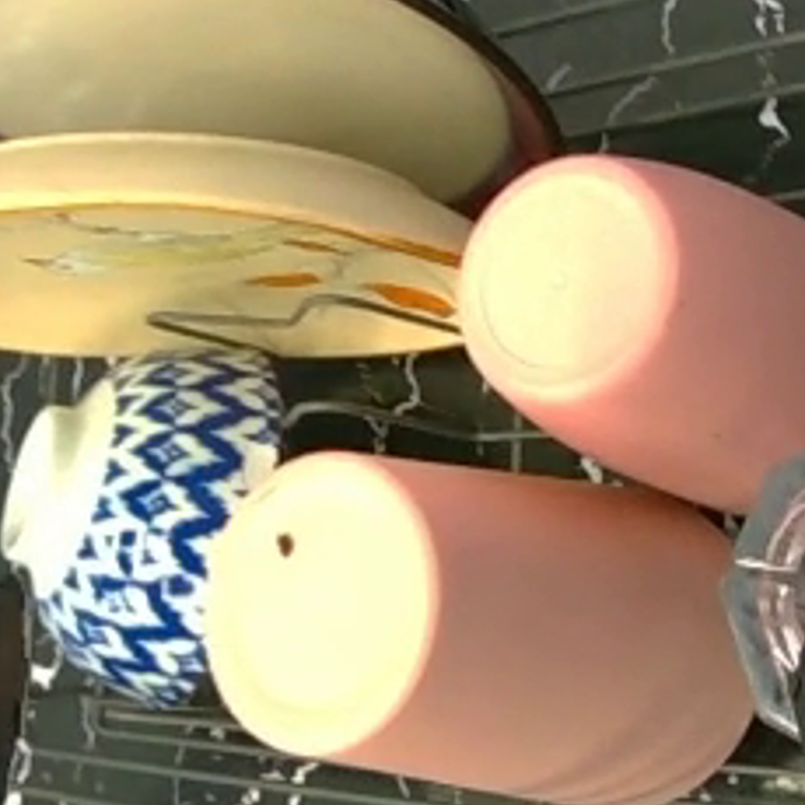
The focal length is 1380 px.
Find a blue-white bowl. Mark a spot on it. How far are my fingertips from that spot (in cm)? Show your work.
Where the fingertips would meet: pixel (396, 614), depth ~ 14.9 cm
Blue-white bowl: pixel (131, 474), depth ~ 38.5 cm
Forward = object depth - fingertip depth = 38.5 - 14.9 = 23.6 cm
Right of the fingertips ~ -7.7 cm
Down from the fingertips ~ -0.8 cm
Straight-line distance = sqrt(forward**2 + right**2 + down**2) = sqrt(23.6**2 + (-7.7)**2 + (-0.8)**2) = 24.8 cm
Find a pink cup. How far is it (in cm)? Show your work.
Position in the image: (666, 316)
Edges: (606, 462), (754, 196)
Apparent size = sqrt((754 - 606)**2 + (462 - 196)**2) = 304 px
Actual size ~ 6.4 cm
Distance = focal length * actual size / apparent size = 1380 * 6.4 / 304 = 29.1 cm
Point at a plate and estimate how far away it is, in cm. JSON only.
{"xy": [106, 1], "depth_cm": 33.6}
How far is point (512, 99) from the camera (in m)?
0.35
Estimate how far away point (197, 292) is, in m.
0.43
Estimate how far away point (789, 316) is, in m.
0.29
